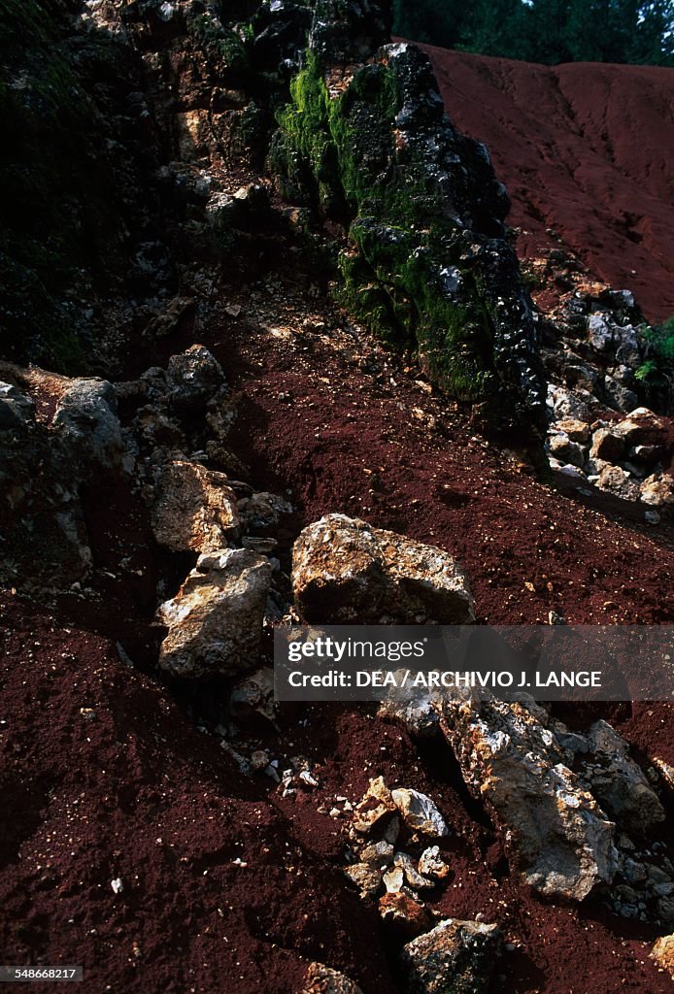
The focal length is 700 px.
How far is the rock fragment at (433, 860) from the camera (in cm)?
386.9
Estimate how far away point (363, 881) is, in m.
3.73
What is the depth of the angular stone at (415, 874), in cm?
381.4
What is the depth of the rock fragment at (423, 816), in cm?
405.9
